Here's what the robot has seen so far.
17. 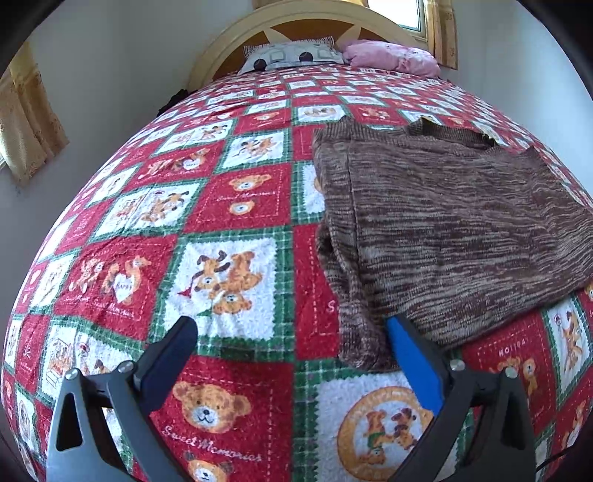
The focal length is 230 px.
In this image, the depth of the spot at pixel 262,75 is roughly 33.7 inches.
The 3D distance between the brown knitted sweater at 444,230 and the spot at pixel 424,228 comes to 0.7 inches.
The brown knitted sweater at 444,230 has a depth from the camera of 5.2 inches.
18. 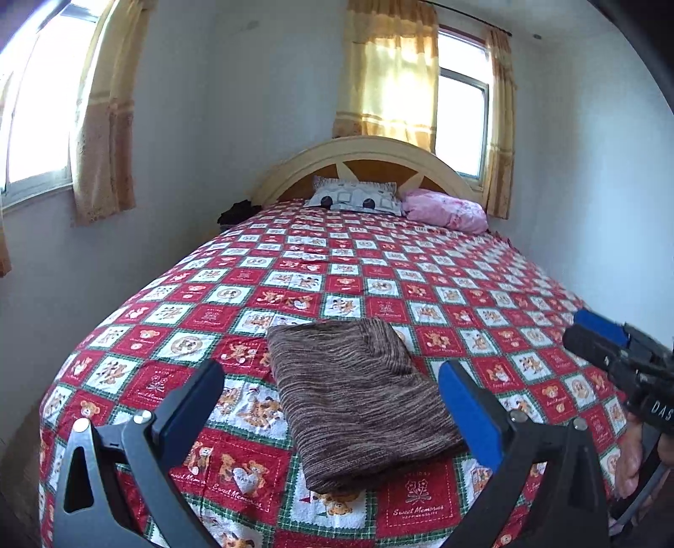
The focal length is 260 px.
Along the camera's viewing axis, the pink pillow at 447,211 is 58.7 inches out.
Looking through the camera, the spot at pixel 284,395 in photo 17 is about 3.8 inches away.
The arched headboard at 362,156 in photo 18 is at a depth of 68.5 inches.
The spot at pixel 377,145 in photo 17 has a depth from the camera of 7.7 inches.
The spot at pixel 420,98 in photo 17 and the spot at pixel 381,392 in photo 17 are 26.5 inches apart.
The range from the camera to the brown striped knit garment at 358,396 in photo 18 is 11.2 inches.
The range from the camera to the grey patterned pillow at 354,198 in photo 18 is 63.3 inches.
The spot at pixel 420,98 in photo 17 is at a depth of 17.0 inches.
